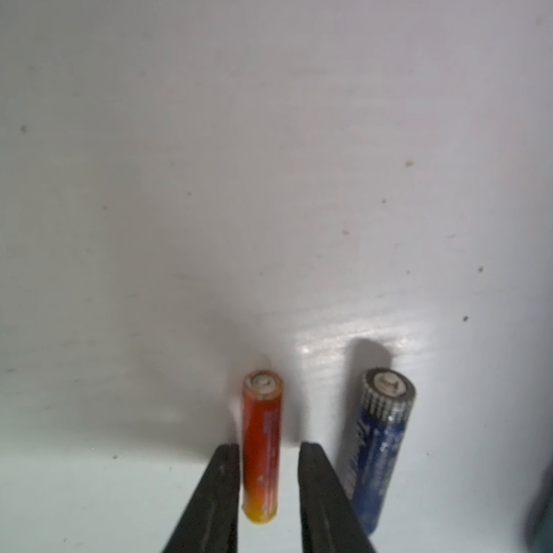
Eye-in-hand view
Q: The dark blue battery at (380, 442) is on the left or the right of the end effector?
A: right
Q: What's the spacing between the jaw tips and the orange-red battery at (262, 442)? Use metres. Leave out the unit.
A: 0.013
